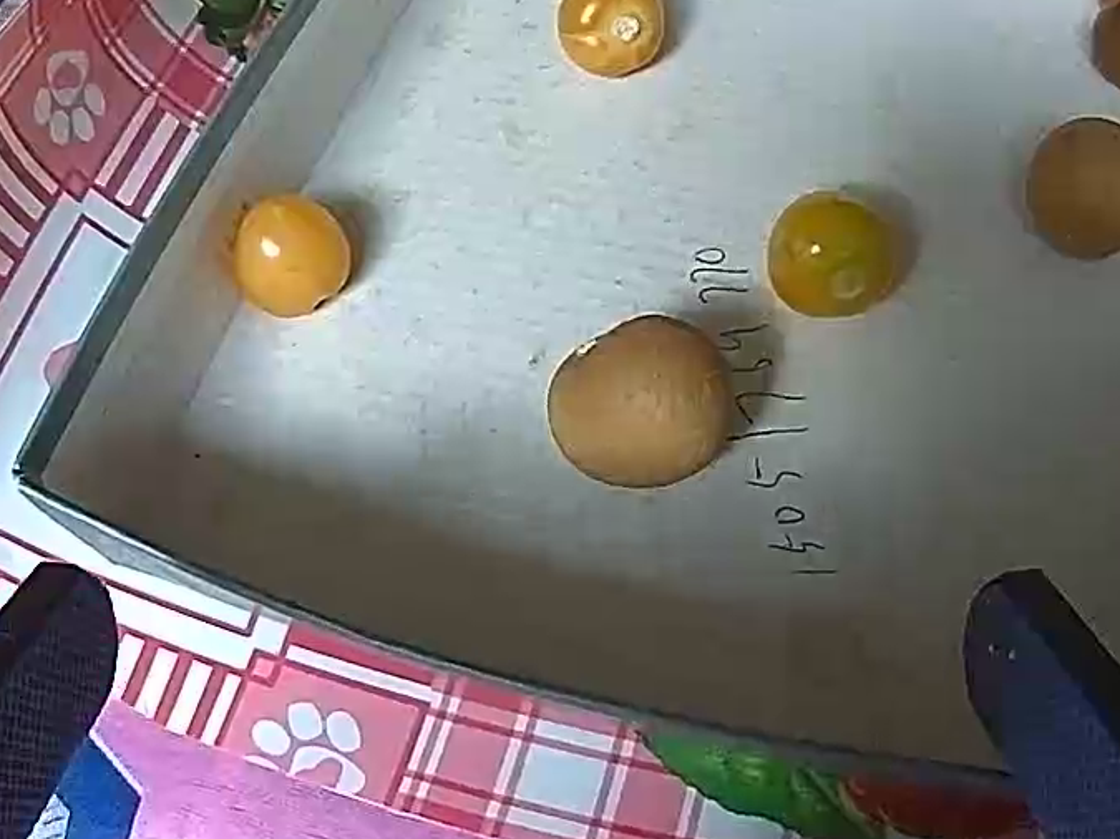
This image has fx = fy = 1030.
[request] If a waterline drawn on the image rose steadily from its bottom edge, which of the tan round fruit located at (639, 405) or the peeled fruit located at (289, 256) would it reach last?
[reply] The peeled fruit
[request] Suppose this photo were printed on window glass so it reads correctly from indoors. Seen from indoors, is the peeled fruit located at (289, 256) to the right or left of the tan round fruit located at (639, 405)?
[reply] Left
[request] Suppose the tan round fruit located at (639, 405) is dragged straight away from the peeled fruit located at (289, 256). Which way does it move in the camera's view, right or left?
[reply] Right
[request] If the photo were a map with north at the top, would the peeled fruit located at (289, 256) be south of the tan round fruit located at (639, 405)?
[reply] No
